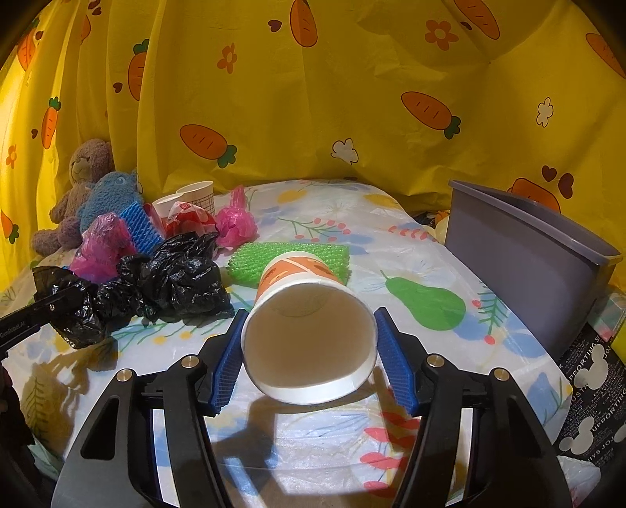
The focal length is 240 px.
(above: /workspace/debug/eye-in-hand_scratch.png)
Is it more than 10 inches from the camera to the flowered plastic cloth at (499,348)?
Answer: no
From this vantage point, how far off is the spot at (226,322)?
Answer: about 7.6 inches
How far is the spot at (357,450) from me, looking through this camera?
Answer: about 3.8 inches
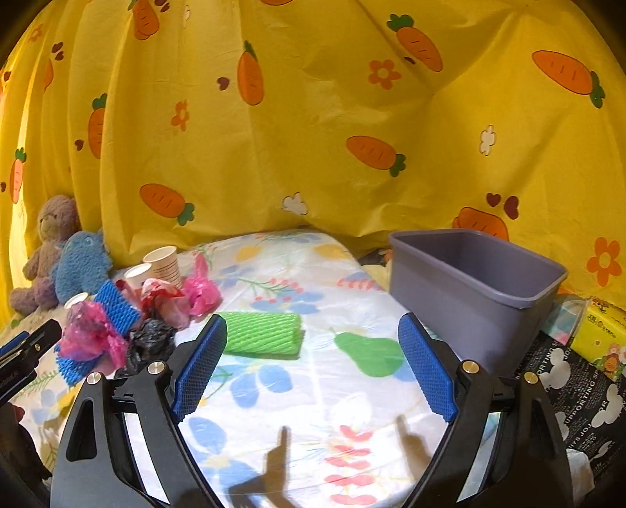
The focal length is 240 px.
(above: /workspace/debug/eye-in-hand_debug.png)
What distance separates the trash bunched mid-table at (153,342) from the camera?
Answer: about 7.7 inches
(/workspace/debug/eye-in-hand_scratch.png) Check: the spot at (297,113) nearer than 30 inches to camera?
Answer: yes
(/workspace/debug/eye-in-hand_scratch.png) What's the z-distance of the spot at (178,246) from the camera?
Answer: about 7.8 inches
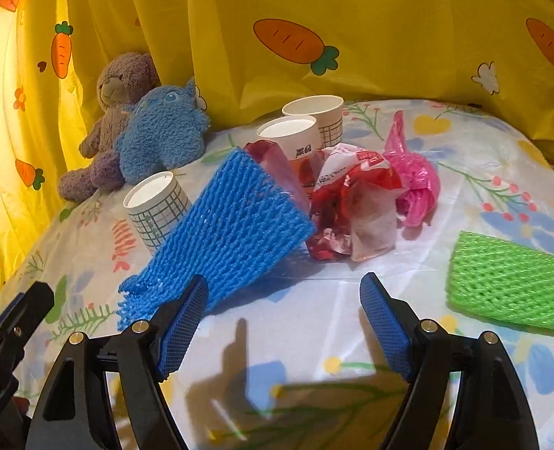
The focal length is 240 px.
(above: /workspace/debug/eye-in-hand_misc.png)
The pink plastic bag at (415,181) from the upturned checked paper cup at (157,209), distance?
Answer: about 8.0 inches
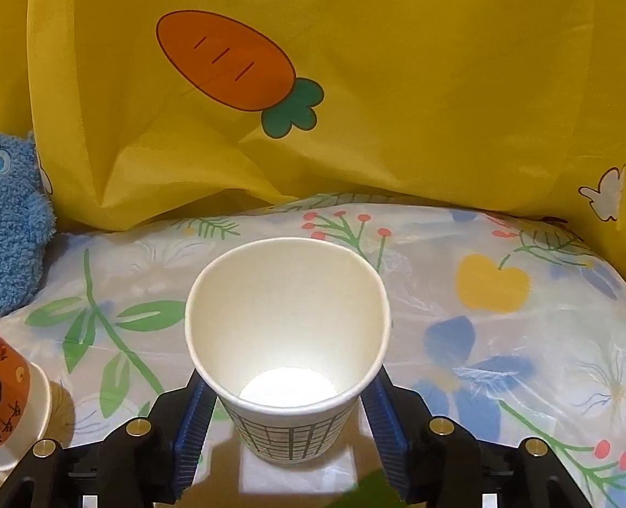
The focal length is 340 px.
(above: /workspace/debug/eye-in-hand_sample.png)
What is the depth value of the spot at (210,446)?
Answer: about 5.6 inches
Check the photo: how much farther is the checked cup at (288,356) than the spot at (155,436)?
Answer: about 2.8 inches
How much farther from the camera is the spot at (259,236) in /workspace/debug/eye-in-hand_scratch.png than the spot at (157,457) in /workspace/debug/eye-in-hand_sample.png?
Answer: 11.1 inches
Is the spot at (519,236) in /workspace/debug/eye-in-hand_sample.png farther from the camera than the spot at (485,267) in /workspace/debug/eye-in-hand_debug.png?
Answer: no
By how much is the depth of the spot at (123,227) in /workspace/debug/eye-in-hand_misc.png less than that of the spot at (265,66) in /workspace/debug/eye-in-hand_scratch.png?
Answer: 3.1 inches
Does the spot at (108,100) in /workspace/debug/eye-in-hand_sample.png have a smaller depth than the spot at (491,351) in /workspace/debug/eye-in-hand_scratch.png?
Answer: no
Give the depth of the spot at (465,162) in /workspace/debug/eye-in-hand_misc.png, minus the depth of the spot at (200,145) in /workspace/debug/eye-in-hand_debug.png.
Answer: -10.2 inches
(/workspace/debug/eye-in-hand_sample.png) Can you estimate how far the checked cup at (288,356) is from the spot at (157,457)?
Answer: about 3.1 inches
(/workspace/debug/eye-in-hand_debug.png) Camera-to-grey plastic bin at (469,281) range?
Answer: about 7.5 inches
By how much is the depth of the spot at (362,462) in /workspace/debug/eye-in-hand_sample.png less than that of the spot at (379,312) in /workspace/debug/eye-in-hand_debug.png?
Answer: 6.5 inches
